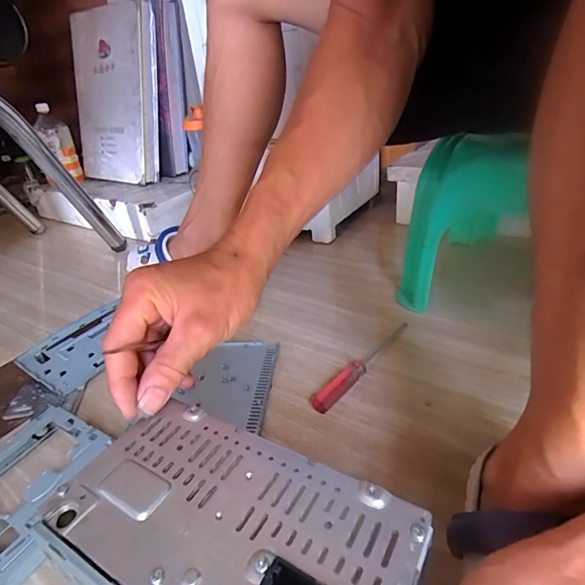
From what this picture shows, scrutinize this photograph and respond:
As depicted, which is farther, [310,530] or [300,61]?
[300,61]

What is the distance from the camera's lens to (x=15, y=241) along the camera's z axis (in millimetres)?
1155

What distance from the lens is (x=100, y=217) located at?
0.857 metres

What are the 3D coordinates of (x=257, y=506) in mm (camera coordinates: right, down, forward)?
(-17, 105, 196)

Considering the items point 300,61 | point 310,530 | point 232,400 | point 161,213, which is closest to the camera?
point 310,530

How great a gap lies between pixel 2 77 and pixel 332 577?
152.9cm

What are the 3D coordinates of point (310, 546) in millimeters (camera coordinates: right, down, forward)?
(8, 112, 177)

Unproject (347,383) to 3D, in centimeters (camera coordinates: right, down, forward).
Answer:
(6.2, 10.3, 45.8)

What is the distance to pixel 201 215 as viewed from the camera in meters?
0.610

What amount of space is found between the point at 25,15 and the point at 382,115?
1471 mm

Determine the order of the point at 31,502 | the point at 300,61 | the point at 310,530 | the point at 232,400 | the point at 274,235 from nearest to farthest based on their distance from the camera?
1. the point at 310,530
2. the point at 274,235
3. the point at 31,502
4. the point at 232,400
5. the point at 300,61

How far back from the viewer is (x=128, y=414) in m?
0.247

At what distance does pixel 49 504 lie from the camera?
20.8cm

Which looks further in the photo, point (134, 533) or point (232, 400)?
point (232, 400)

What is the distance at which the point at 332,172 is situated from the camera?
0.322m

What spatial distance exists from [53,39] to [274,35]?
129.1 cm

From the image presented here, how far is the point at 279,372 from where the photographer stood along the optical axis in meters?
0.510

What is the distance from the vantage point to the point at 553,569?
0.520 feet

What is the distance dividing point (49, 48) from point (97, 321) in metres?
1.268

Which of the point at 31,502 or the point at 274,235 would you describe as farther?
the point at 31,502

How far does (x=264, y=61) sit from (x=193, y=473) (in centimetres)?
50.4

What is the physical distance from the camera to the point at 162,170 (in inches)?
42.78

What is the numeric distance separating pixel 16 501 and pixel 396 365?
43.3 centimetres
